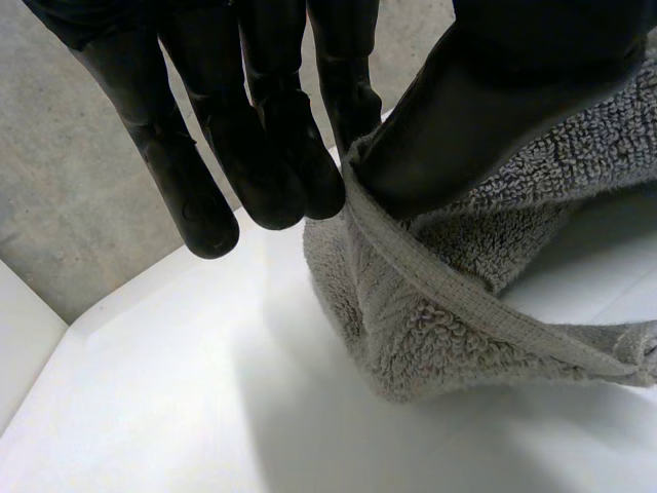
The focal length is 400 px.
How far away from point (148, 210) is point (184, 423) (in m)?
0.41

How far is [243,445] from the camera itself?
0.21 metres

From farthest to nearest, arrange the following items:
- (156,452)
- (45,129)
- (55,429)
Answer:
(45,129) > (55,429) > (156,452)

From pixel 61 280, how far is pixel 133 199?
0.16m

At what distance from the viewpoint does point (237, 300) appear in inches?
14.55

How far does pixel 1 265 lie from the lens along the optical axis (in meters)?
0.53

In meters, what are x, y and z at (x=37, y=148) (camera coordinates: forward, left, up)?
(0.524, 0.383, 0.133)

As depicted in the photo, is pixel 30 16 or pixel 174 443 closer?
pixel 174 443

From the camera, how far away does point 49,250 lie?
560mm

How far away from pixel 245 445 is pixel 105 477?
10.7cm

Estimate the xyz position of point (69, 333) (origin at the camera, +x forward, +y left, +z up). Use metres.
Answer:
(0.527, 0.343, -0.110)

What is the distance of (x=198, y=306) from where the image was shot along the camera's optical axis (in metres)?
0.40

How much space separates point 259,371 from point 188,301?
195 mm

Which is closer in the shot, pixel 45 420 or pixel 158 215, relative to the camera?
pixel 45 420

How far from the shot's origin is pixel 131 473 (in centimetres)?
23.9

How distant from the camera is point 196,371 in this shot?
1.000 feet

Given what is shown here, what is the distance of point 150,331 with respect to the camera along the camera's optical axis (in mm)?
409

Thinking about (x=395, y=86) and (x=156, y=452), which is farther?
(x=395, y=86)

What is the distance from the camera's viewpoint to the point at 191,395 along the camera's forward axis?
0.28 m

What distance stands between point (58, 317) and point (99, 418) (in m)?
0.33

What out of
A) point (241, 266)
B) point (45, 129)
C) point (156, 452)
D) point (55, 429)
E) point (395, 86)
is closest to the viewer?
point (156, 452)

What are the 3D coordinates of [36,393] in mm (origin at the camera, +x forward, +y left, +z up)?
(416, 306, -150)

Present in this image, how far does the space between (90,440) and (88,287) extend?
1.167ft
